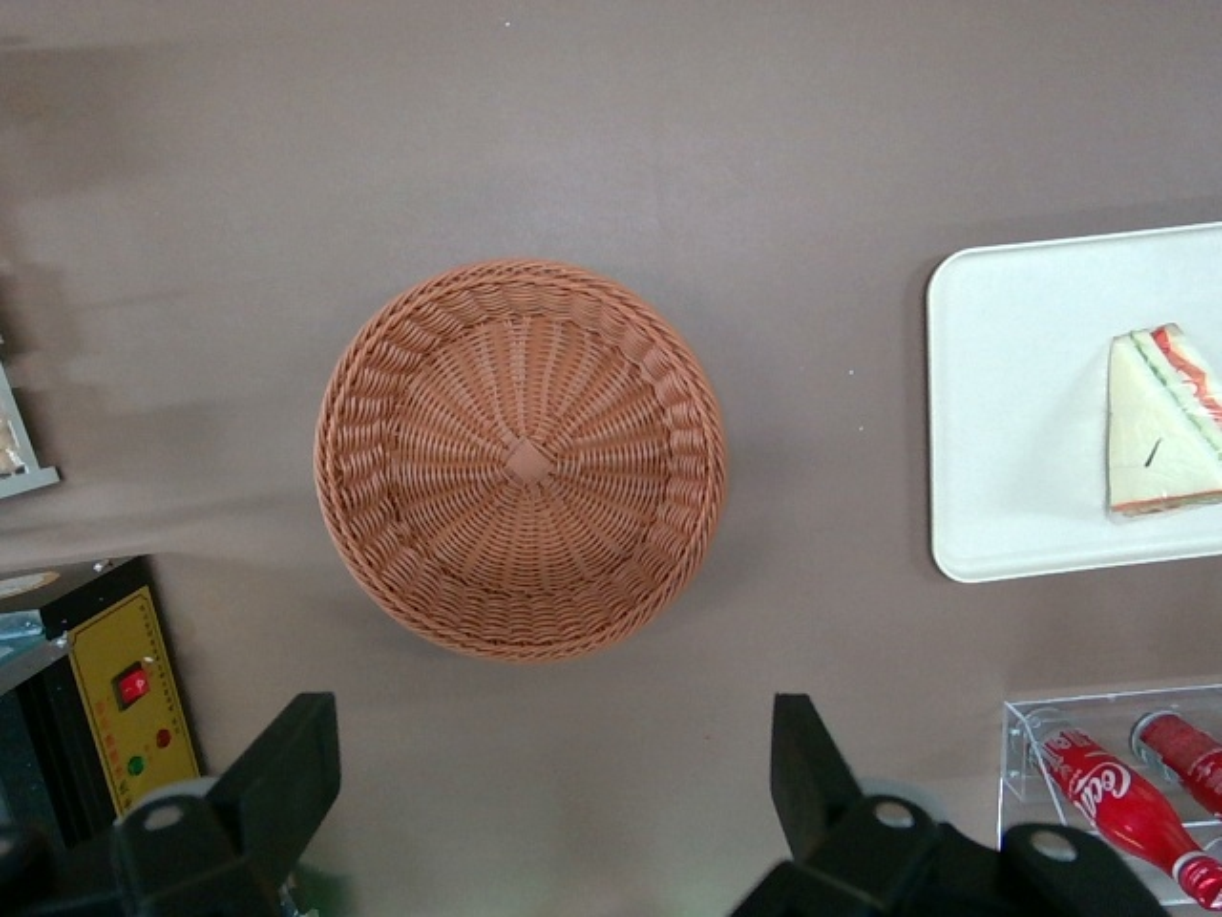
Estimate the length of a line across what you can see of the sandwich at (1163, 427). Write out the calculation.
Real span: about 14.3 cm
Opposite edges: (1163, 325), (1163, 511)
Span in the image = 511 - 325 = 186 px
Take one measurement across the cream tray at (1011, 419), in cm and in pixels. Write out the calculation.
Real span: about 26.5 cm
Opposite edges: (1074, 239), (1079, 570)
Span in the image = sqrt((1079 - 1074)^2 + (570 - 239)^2) = 331 px
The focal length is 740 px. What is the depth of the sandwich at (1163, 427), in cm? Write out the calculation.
Depth = focal length * real span / span in the image = 740 * 14.3 / 186 = 56.9 cm
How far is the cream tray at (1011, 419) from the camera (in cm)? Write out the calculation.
Depth = focal length * real span / span in the image = 740 * 26.5 / 331 = 59.2 cm
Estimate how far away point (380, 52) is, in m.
0.522
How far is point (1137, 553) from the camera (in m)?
0.609
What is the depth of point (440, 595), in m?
0.571
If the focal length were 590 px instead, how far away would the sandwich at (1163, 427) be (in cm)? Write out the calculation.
Depth = focal length * real span / span in the image = 590 * 14.3 / 186 = 45.4 cm
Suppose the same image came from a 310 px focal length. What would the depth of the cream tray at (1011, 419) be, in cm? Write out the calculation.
Depth = focal length * real span / span in the image = 310 * 26.5 / 331 = 24.8 cm
